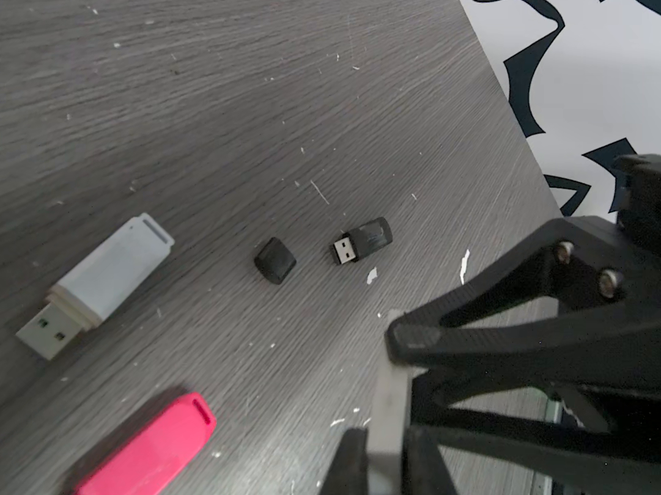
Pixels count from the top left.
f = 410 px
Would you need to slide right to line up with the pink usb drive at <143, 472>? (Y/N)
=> N
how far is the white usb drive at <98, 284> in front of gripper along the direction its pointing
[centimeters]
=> ~5.3 cm
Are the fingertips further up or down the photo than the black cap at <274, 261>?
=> down
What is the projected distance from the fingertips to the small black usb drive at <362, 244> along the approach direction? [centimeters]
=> ~15.2 cm
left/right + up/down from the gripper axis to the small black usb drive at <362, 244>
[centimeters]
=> left by 1.0 cm / down by 3.5 cm
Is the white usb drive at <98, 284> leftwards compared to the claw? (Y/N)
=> Y
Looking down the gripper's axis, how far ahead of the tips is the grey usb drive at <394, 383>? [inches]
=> ~0.5 in
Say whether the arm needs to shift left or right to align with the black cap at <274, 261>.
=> left
